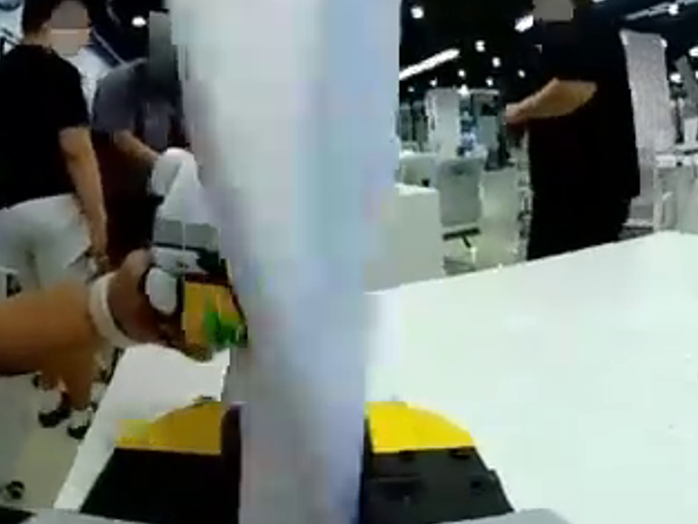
Seen from the camera, the point at (x=398, y=259) lies at a depth of 2.24 m.
As the crow flies, the point at (x=516, y=395) to the point at (x=398, y=259) is 1.81 m.
In this image, the depth of the point at (x=435, y=442) is roughly 0.10 m.
The straight-line distance between the point at (x=435, y=442) and the point at (x=431, y=346) is 0.49 m.
